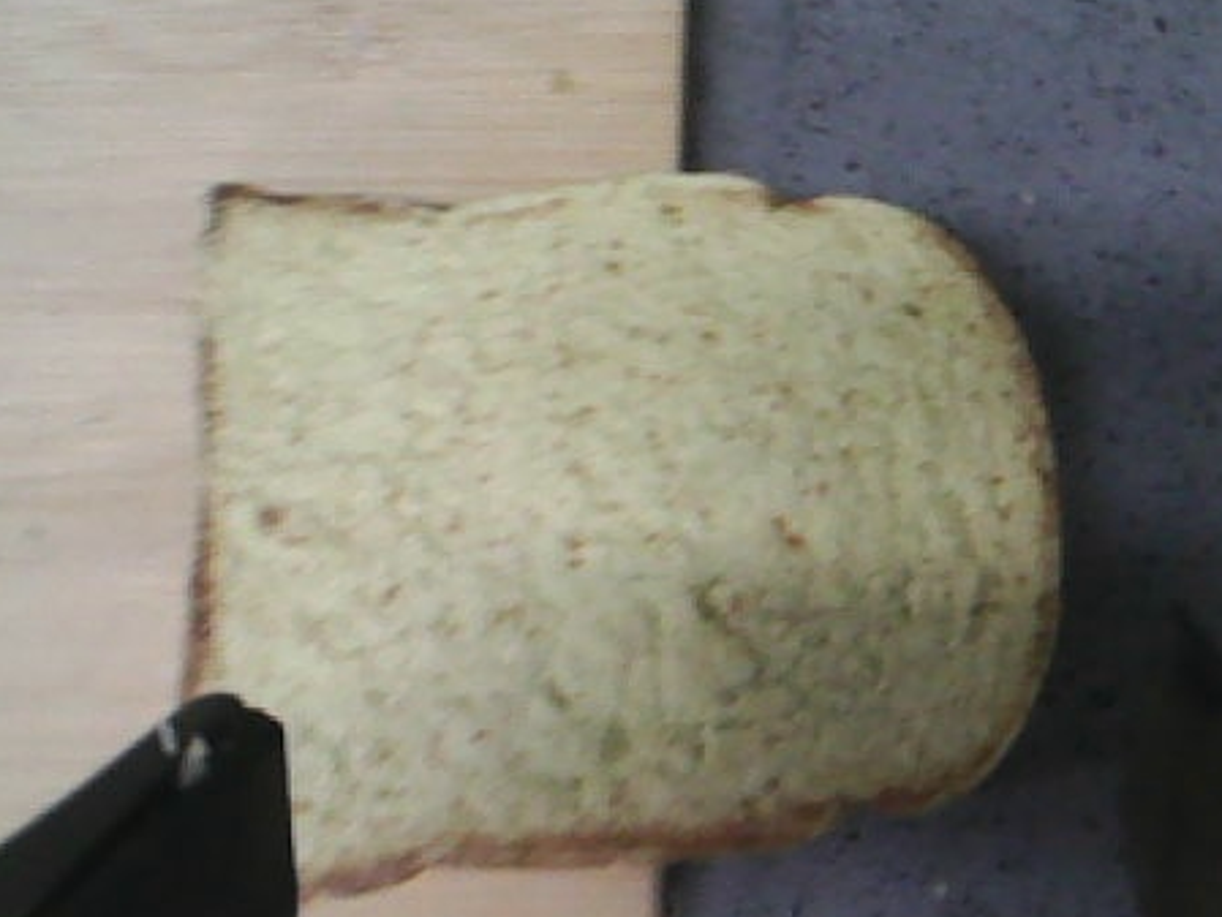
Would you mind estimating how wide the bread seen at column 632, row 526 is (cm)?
It measures about 14.3 centimetres.
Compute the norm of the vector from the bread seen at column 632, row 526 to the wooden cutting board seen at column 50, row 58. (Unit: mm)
~145 millimetres
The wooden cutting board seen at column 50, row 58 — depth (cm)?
Roughly 25.6 centimetres.
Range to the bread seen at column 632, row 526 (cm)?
22.4 centimetres, roughly.
